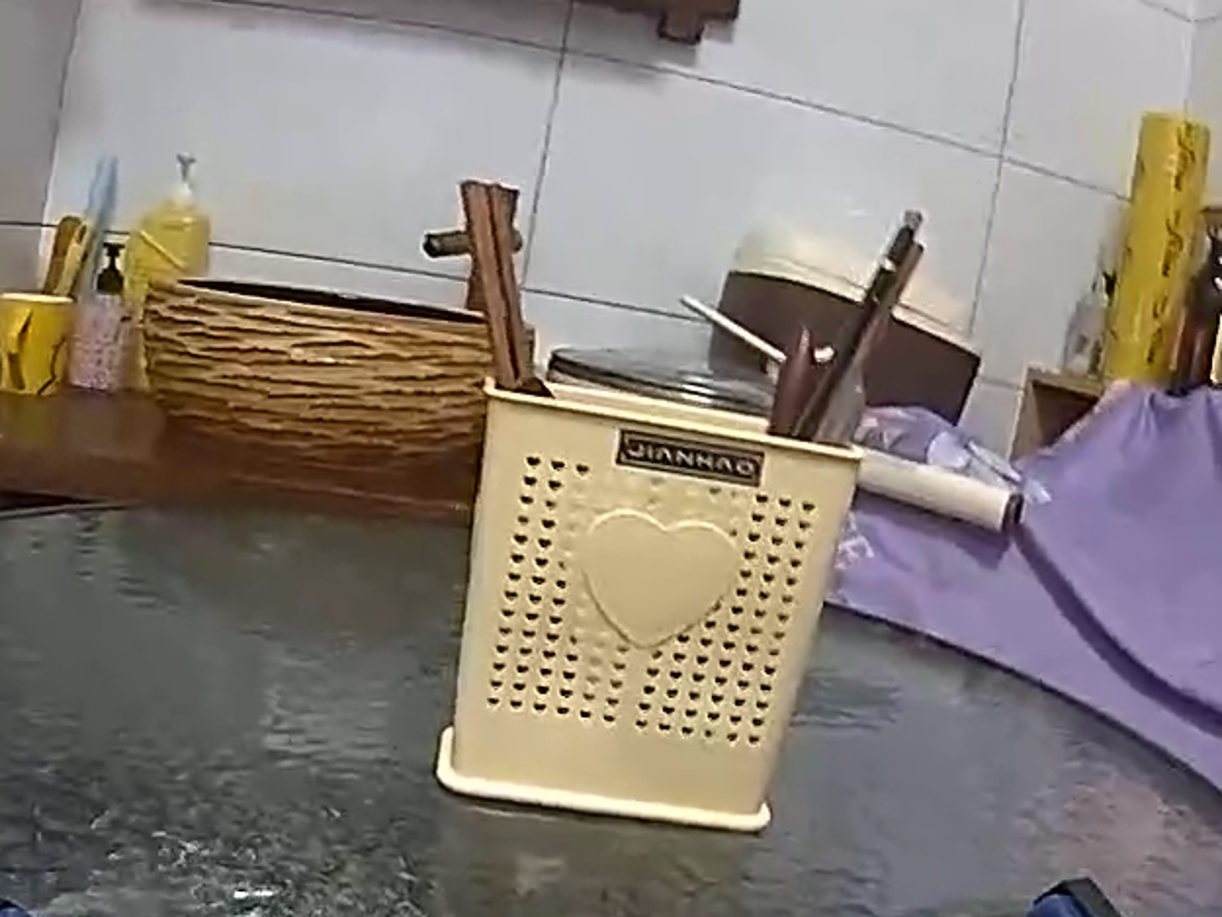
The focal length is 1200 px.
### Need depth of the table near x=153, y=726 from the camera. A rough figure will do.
47 centimetres

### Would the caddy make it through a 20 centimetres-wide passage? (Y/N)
Y

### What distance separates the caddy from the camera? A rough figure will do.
45 centimetres

